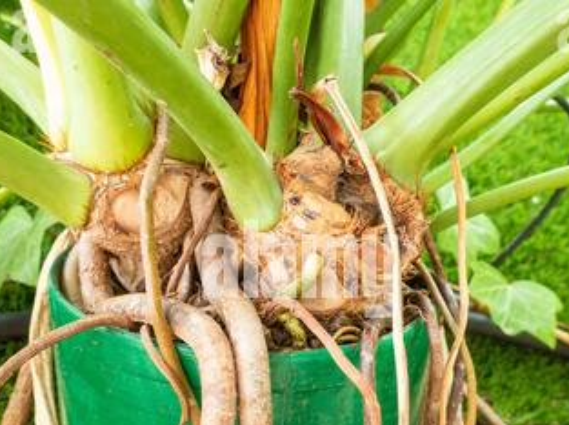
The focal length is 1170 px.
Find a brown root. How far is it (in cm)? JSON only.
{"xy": [248, 380], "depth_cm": 64.8}
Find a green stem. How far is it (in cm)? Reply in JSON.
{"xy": [100, 108], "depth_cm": 68.1}
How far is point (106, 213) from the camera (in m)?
0.711
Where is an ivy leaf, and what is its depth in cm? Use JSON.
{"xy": [9, 258], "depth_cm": 90.9}
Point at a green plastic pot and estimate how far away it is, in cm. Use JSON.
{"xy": [151, 411], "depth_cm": 70.4}
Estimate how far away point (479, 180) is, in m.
1.267
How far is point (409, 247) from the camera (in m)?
0.711
